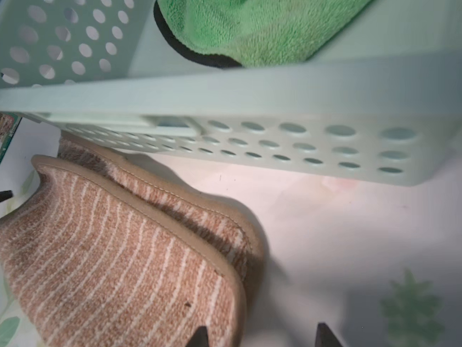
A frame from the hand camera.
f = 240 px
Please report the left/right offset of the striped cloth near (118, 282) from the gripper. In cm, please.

8.5 centimeters left

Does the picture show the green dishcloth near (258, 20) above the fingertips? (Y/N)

Y

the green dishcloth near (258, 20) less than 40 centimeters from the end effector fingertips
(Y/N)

Y

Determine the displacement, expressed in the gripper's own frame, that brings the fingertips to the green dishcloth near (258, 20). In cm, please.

0.1 centimeters right, then 11.3 centimeters up, then 11.9 centimeters forward

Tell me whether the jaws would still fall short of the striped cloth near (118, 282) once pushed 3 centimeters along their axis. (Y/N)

Y

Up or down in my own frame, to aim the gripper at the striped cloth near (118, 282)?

down

